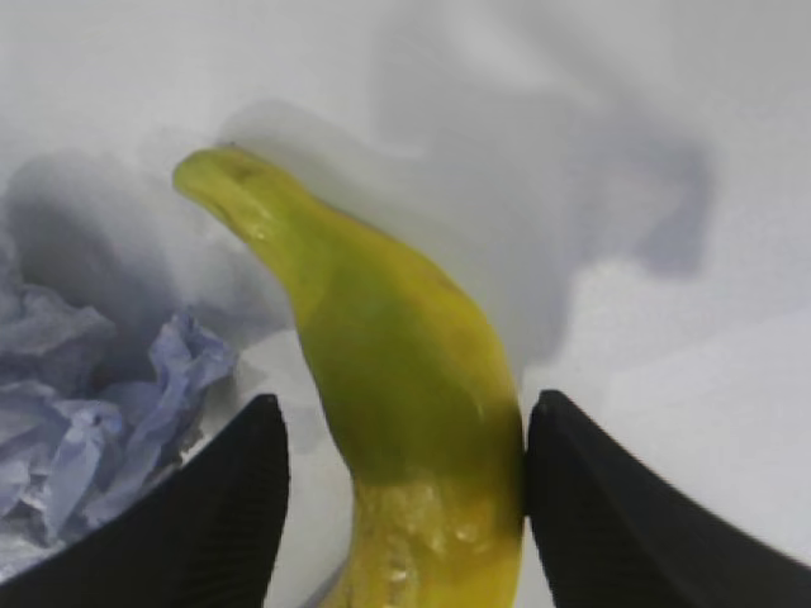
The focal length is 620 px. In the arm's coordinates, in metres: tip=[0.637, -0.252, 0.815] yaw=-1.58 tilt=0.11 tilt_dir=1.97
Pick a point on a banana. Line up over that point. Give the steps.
Banana: at (406, 381)
Spot straight below the gripper: (401, 410)
Error right in the image ≈ 0.002 m
Error up in the image ≈ 0.016 m
Image right, in the arm's axes = (cos(yaw), sin(yaw)) = (cos(-1.58), sin(-1.58)) = (-0.009, -1.000)
Image up, in the arm's axes = (-sin(yaw), cos(yaw)) = (1.000, -0.009)
Move = error right * image right + error up * image up = 0.002 * (-0.009, -1.000) + 0.016 * (1.000, -0.009) = (0.016, -0.002) m
Goal = tip + move = (0.637, -0.252) + (0.016, -0.002) = (0.653, -0.254) m
Length of the move = sqrt(0.016^2 + (-0.002)^2) = 0.016 m
Lined up already (within 0.02 m)? 0.016 < 0.02, so yes
